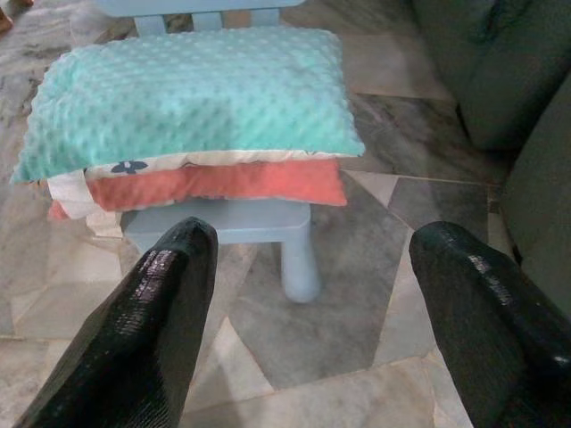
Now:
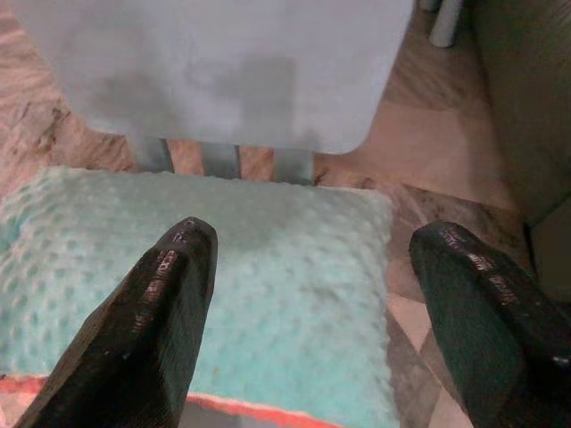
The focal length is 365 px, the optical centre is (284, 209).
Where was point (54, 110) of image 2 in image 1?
[31, 79]
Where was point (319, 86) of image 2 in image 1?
out of view
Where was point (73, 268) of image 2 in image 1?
[123, 83]
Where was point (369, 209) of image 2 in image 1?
[324, 31]
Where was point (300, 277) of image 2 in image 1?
[284, 62]
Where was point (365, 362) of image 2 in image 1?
[335, 103]
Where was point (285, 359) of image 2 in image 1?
[283, 106]
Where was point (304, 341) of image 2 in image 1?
[293, 94]
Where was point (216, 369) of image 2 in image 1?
[238, 121]
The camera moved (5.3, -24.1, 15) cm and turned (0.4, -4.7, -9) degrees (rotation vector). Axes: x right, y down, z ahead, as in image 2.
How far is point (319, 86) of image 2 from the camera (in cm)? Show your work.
Match in image 1: out of view, so can't triangulate
Estimated depth ≈ 34.8 cm
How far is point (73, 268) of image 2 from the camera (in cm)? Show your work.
Match in image 1: (123, 83)
Lens distortion: small
Without the rotation = (123, 83) rotated by (-0.4, 4.7, 9) degrees = (178, 69)
Parallax in y = 69 − 268 = -199 px
Pixels from centre = 69 − 209 = -140 px
Depth = (focal length × move down − pixels from centre × move ahead) / parallax = (365 × (-24.1) − (-140) × 15) / (-199) = (-8796.5 − (-2100)) / (-199) = -6696.5 / (-199) = 33.7 cm
